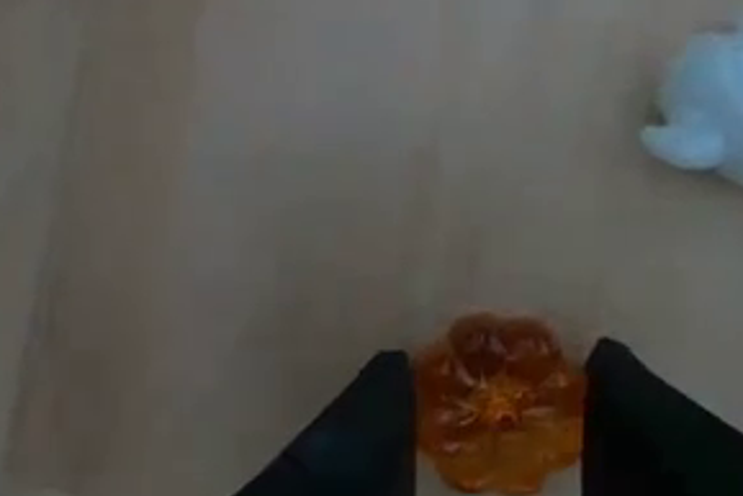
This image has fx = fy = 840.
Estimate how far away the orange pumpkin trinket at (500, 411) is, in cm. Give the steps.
Real size ≈ 2.1 cm
Endpoints: (500, 317), (500, 494)
Apparent size = 494 - 317 = 177 px
Distance = focal length * real size / apparent size = 840 * 2.1 / 177 = 10.0 cm
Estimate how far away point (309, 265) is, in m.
0.11
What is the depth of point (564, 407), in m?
0.10
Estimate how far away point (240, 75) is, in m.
0.11
